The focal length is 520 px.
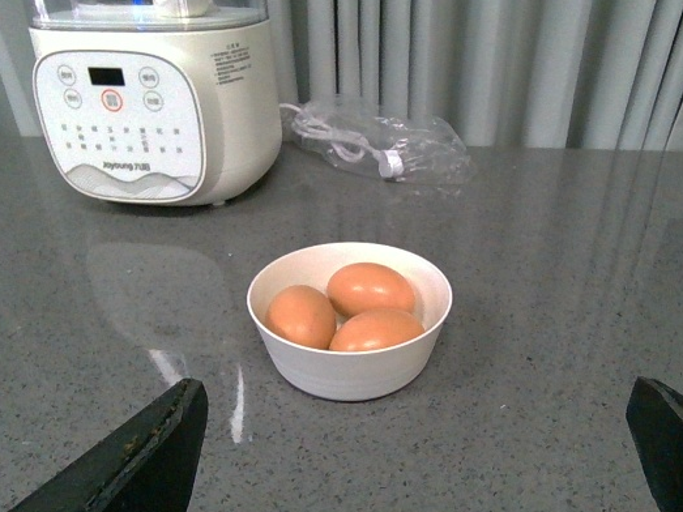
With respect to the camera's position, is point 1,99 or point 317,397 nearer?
point 317,397

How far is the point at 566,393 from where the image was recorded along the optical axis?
29.2 centimetres

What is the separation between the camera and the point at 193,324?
358mm

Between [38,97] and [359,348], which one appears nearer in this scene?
[359,348]

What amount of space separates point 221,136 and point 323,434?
12.06 inches

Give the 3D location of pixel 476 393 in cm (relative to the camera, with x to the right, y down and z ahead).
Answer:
(7.8, 7.9, 29.3)

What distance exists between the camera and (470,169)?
1.984 ft

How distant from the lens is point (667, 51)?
0.634 metres

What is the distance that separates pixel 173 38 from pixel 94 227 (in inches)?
7.32

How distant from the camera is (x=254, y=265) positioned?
1.406 feet

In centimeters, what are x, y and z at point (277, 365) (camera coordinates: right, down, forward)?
(-3.6, 6.2, 29.5)

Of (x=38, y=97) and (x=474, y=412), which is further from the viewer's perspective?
(x=38, y=97)

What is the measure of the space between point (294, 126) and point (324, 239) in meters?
0.281

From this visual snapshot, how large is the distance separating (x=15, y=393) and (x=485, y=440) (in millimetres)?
265

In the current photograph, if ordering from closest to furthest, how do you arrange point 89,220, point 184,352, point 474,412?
1. point 474,412
2. point 184,352
3. point 89,220

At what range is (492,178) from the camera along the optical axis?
59.9 centimetres

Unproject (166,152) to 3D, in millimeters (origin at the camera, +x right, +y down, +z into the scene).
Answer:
(-154, -91, 468)

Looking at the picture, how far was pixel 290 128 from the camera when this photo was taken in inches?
27.82

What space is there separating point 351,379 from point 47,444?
0.160 meters

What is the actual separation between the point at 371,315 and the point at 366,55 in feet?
1.586

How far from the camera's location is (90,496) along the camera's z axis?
6.9 centimetres

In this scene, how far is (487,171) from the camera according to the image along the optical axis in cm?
61.7

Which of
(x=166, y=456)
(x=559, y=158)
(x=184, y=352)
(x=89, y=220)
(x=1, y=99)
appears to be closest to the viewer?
(x=166, y=456)
